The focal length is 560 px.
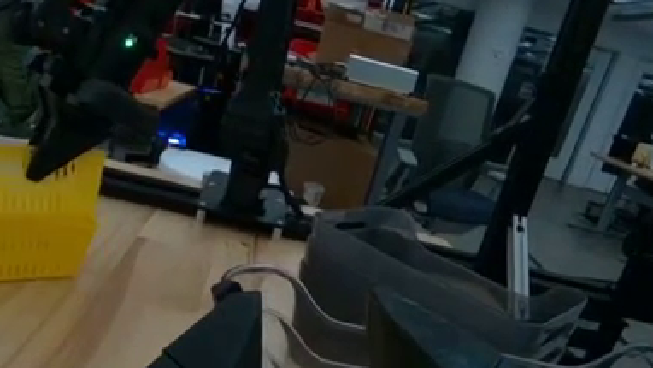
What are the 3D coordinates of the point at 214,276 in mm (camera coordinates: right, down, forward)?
(-129, 106, 622)

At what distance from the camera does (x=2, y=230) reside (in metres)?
0.450

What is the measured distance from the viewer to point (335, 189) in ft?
9.269

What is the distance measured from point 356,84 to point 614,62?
376.7 cm

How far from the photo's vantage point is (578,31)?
73.1 centimetres

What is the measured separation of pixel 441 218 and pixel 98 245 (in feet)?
8.346

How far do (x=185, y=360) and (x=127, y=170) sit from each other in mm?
835

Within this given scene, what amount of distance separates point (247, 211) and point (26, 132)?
0.309m

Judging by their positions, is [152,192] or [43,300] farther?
[152,192]

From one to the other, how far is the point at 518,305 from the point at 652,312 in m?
0.497

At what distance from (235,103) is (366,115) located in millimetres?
2209

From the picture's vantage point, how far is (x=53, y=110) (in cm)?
43.9

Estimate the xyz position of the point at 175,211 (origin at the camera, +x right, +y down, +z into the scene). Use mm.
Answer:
(-223, 40, 795)

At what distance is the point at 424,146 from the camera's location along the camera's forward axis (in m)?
3.145

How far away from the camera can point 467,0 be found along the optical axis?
16.989 feet

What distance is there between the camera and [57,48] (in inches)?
16.50

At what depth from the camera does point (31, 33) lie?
41.2 centimetres

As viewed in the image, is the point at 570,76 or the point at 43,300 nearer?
the point at 43,300

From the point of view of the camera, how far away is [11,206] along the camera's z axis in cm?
45.5

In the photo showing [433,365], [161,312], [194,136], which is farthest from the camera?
[194,136]

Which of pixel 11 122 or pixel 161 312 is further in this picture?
pixel 11 122

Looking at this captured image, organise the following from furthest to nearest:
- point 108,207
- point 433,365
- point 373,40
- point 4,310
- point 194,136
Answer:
point 194,136, point 373,40, point 108,207, point 4,310, point 433,365

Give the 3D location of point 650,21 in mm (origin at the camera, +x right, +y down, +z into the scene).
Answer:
(2811, -1407, 5203)
